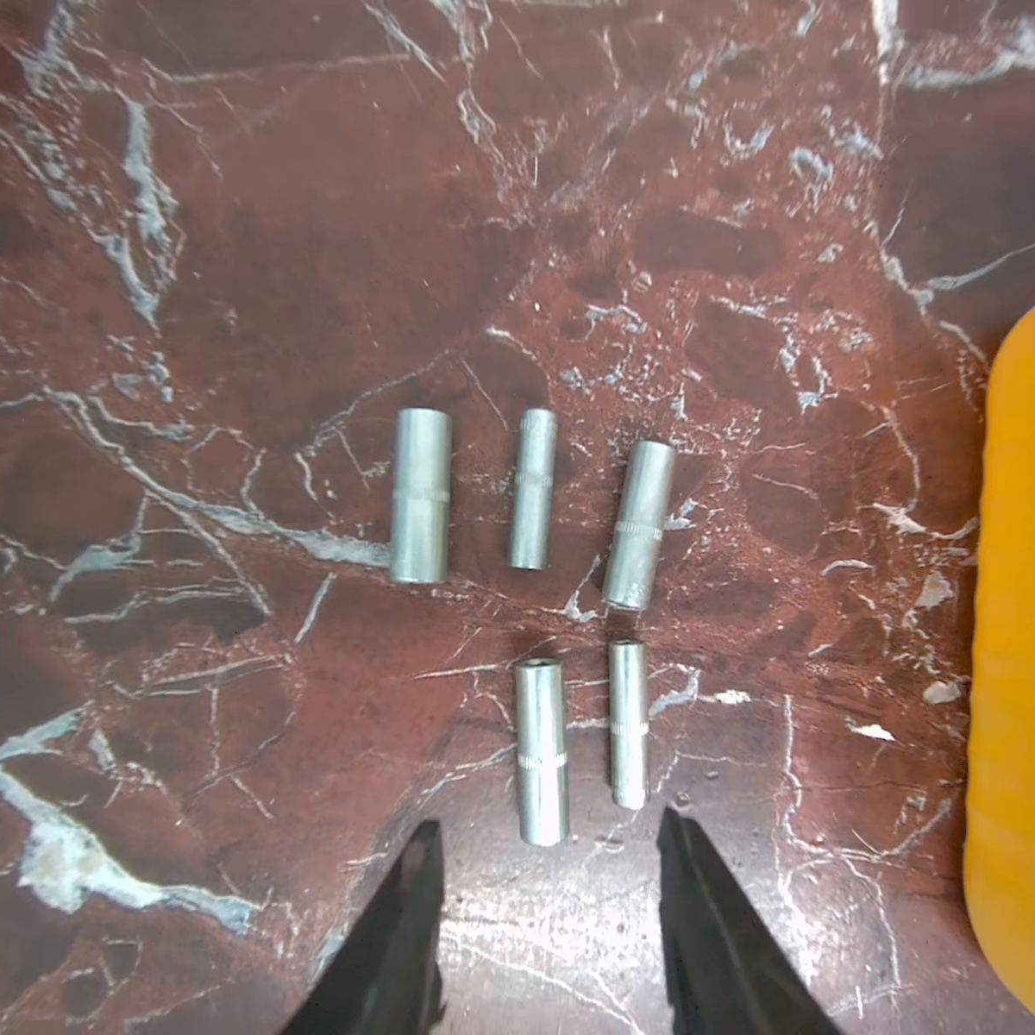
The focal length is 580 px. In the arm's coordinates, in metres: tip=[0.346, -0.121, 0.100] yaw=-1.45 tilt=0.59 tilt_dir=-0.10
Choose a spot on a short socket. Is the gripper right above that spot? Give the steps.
Short socket: at (628, 584)
Spot straight below the gripper: (519, 727)
Gap right in the image ~ 0.033 m
Gap up in the image ~ 0.039 m
Image right, in the arm's axes = (cos(yaw), sin(yaw)) = (cos(-1.45), sin(-1.45)) = (0.121, -0.993)
Image up, in the arm's axes = (-sin(yaw), cos(yaw)) = (0.993, 0.121)
Move = gap right * image right + gap up * image up = 0.033 * (0.121, -0.993) + 0.039 * (0.993, 0.121) = (0.043, -0.028) m
New position = tip + move = (0.346, -0.121) + (0.043, -0.028) = (0.389, -0.149) m
Distance to move = sqrt(0.043**2 + (-0.028)**2) = 0.051 m
Lined up (within 0.02 m)? 0.051 >= 0.02, so no
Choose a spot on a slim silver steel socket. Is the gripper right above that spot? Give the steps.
Slim silver steel socket: at (536, 454)
Spot straight below the gripper: (519, 727)
Gap right in the image ~ 0.005 m
Gap up in the image ~ 0.076 m
Image right, in the arm's axes = (cos(yaw), sin(yaw)) = (cos(-1.45), sin(-1.45)) = (0.121, -0.993)
Image up, in the arm's axes = (-sin(yaw), cos(yaw)) = (0.993, 0.121)
Move = gap right * image right + gap up * image up = 0.005 * (0.121, -0.993) + 0.076 * (0.993, 0.121) = (0.076, 0.004) m
New position = tip + move = (0.346, -0.121) + (0.076, 0.004) = (0.422, -0.117) m
Distance to move = sqrt(0.076**2 + 0.004**2) = 0.076 m
Lined up (within 0.02 m)? 0.076 >= 0.02, so no
